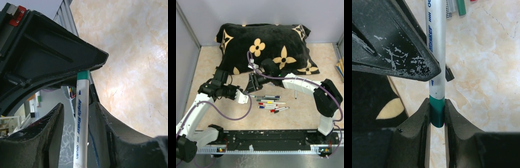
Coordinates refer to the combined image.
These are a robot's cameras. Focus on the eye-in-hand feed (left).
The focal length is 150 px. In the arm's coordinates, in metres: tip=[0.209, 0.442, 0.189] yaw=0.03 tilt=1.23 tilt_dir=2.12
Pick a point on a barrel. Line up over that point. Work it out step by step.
Barrel: at (81, 119)
Going straight down, the gripper lands at: (165, 103)
Gap right in the picture ≈ 0.013 m, ignoring height (the point only appears left of the landing spot because of the viewpoint)
Gap up in the picture ≈ -0.011 m
Picture right, in the arm's axes = (cos(yaw), sin(yaw)) = (cos(0.03), sin(0.03)) = (1.000, 0.030)
Picture up, in the arm's axes = (-sin(yaw), cos(yaw)) = (-0.030, 1.000)
Move = gap right × picture right + gap up × picture up = 0.013 × (1.000, 0.030) + (-0.011) × (-0.030, 1.000) = (0.013, -0.011) m
Target = tip + move = (0.209, 0.442) + (0.013, -0.011) = (0.222, 0.431) m
Distance to move = √(0.013² + (-0.011)²) = 0.017 m
Already lined up (within 0.02 m)? 0.017 < 0.02, so yes
